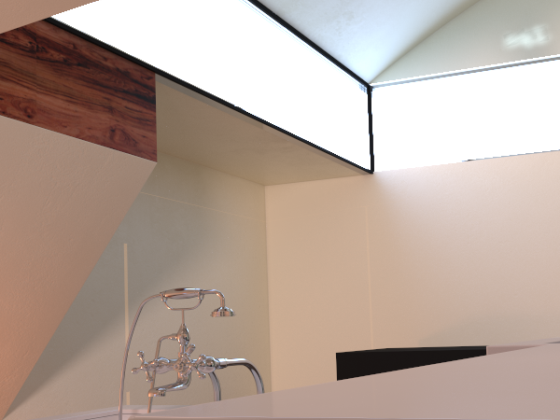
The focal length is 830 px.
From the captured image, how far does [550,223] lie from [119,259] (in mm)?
2525

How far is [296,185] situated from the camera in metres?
5.71

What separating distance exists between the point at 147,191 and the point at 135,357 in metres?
0.90

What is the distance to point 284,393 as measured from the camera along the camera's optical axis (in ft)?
1.03

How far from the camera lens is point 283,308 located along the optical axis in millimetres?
5620

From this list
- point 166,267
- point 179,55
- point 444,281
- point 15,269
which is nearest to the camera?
point 15,269

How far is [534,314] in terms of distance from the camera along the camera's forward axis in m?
4.86

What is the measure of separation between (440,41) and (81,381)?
3.13m

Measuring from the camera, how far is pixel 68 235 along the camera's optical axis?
3.10 m

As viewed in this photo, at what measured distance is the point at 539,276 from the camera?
16.0 feet

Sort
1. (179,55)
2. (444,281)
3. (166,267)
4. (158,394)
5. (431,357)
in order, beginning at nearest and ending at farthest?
(158,394) < (179,55) < (431,357) < (166,267) < (444,281)

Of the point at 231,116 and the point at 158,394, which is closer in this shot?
the point at 158,394

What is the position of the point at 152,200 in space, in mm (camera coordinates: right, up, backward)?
(-693, 50, -4589)

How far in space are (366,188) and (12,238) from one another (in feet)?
9.81

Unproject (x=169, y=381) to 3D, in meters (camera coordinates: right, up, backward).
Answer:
(-0.61, -0.94, -4.54)

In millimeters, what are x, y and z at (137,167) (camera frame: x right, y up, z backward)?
(-534, 157, -3184)

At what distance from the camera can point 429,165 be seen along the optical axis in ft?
17.4

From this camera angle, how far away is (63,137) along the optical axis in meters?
2.80

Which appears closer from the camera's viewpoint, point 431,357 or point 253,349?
point 431,357

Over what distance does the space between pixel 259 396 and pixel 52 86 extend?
263cm

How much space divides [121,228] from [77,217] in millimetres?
1244

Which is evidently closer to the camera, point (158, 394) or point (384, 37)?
point (158, 394)

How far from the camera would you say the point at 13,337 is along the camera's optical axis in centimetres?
319
